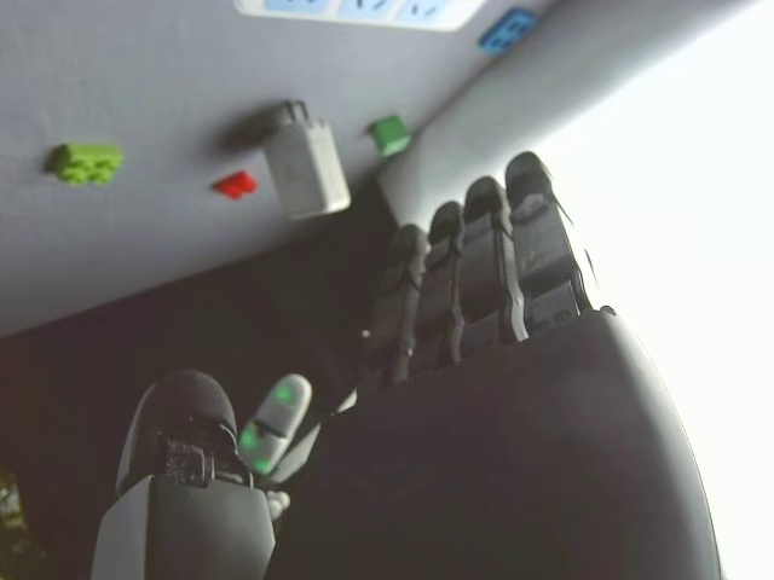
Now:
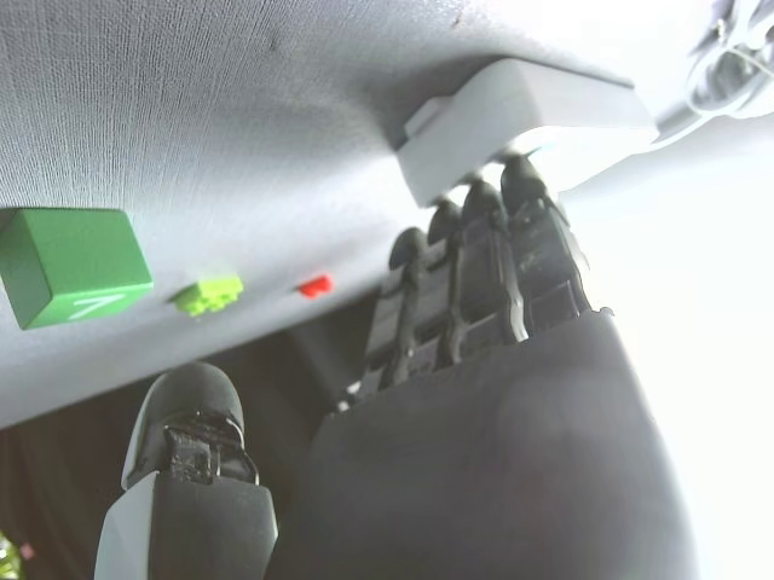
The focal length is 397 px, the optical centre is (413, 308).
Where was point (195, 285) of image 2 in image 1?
[64, 146]
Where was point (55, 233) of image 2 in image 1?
out of view
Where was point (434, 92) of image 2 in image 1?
out of view
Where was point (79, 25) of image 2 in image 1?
out of view
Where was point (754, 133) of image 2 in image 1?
out of view
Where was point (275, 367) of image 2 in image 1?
[234, 297]
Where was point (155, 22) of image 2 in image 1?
out of view
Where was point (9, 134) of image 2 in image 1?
out of view
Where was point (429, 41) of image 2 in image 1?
out of view
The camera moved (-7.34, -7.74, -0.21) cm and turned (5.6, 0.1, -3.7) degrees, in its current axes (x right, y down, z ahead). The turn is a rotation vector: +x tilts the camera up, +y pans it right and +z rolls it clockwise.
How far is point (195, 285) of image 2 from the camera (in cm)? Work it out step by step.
Match in image 1: (64, 146)
Lens distortion: small
Without the rotation = (64, 146) rotated by (-5.6, -0.1, 3.7) degrees = (85, 168)
Parallax in y = 168 - 285 = -117 px
Pixels from centre = 168 - 308 = -140 px
Depth = (focal length × move down - pixels from centre × move ahead) / parallax = (397 × (-7.74) - (-140) × (-0.21)) / (-117) = (-3072.78 - 29.4) / (-117) = -3102.18 / (-117) = 26.5 cm
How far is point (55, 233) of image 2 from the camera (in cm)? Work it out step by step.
Match in image 1: out of view, so can't triangulate
Depth by eye ≈ 11.8 cm
